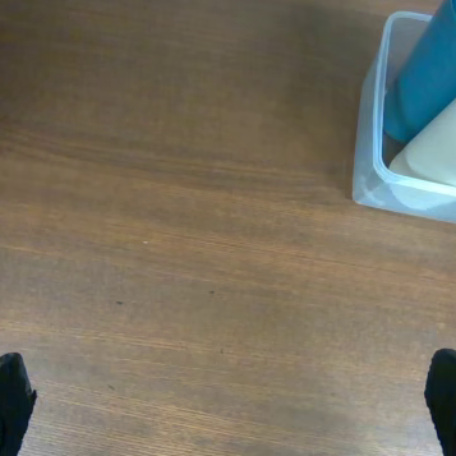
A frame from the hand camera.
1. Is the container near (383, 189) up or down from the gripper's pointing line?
down
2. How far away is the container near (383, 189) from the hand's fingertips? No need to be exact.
approximately 33 cm
